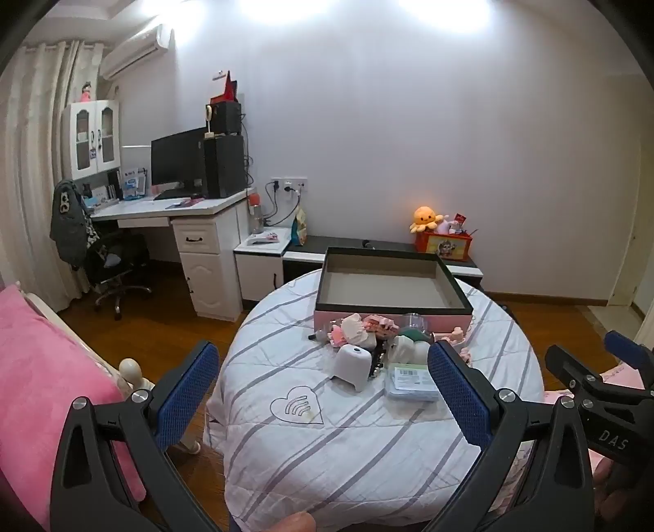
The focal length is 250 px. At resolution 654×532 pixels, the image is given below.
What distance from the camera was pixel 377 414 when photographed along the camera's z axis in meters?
0.27

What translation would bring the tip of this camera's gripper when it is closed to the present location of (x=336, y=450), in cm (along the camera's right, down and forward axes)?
(1.8, 16.9, 9.9)

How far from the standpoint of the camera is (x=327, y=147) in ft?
4.65

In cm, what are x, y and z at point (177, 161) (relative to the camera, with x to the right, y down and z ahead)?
(-98.0, -73.7, 141.2)

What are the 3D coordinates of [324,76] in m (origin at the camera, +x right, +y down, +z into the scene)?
(0.024, -1.170, 1.205)

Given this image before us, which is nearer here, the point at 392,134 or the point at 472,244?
the point at 392,134

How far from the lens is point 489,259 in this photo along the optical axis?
1542mm

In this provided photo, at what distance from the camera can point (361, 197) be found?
1.52 meters

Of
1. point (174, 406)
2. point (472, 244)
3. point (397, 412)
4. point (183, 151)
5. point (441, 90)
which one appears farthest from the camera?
point (472, 244)

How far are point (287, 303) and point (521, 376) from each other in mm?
455

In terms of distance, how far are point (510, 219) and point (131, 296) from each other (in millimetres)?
2941

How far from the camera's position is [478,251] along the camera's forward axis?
5.035 feet

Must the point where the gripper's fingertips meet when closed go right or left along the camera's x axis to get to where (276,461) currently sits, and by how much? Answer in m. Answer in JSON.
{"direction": "left", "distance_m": 0.049}

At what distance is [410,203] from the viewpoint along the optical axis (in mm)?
1488

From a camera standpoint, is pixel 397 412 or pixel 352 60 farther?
pixel 352 60

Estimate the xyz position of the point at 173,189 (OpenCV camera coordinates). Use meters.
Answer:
(-1.112, -0.601, 1.597)

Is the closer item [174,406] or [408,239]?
[174,406]

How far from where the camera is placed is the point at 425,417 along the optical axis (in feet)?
0.85

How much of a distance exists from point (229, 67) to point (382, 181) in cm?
132.1

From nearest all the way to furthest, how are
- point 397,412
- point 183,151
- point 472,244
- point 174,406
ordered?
point 174,406
point 397,412
point 183,151
point 472,244

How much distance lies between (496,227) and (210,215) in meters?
1.81

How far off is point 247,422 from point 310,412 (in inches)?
3.15

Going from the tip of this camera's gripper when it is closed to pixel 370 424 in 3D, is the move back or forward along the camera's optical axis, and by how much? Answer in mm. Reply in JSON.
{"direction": "forward", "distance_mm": 129}

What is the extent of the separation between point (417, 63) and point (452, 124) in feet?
1.47

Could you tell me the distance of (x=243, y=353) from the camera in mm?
365

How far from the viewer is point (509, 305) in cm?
158.8

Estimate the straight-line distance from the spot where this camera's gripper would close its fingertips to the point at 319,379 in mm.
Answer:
228
